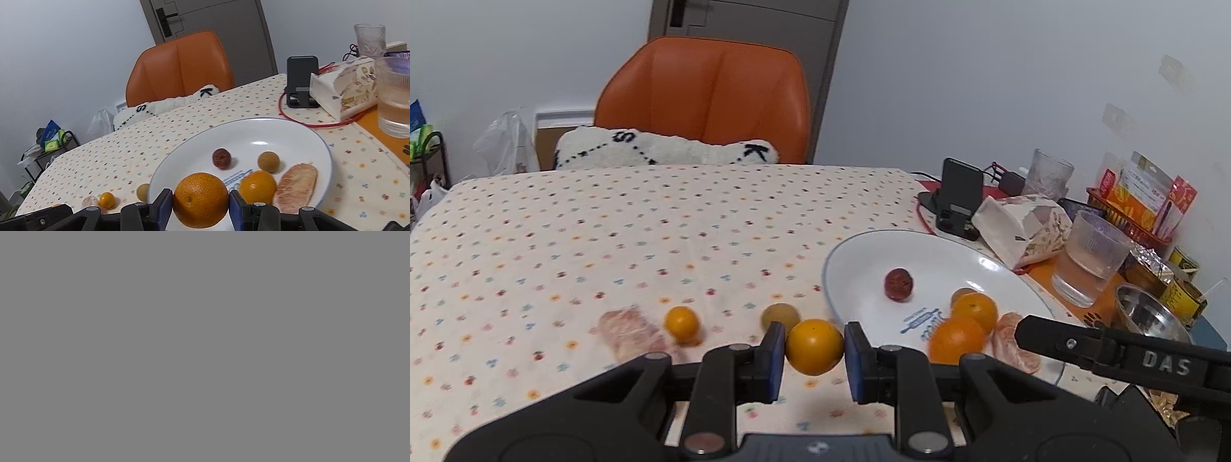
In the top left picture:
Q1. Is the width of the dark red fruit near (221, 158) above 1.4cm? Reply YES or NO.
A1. YES

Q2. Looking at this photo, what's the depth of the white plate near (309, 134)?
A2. 24.4cm

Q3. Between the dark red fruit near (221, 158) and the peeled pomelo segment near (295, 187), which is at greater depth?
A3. the dark red fruit

